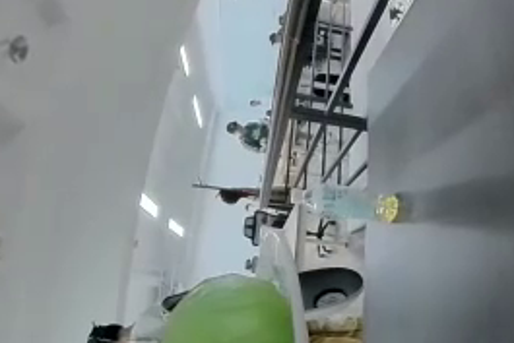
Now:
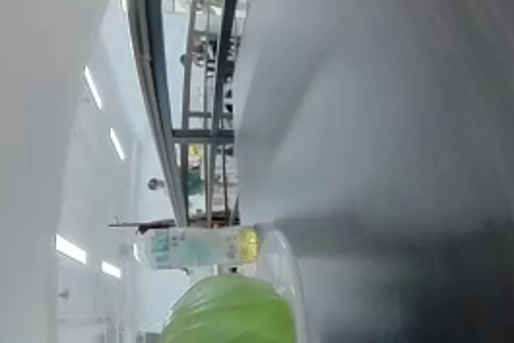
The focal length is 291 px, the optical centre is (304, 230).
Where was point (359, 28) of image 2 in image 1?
out of view
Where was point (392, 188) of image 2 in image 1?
out of view
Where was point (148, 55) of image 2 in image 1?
[295, 35]
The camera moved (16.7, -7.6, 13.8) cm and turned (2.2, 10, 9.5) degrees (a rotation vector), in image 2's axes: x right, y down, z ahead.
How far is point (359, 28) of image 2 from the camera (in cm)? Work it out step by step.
Same point in image 1: out of view, so can't triangulate
Estimated depth ≈ 15.6 cm
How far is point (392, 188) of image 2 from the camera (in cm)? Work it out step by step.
Same point in image 1: out of view, so can't triangulate
Estimated depth ≈ 14.3 cm
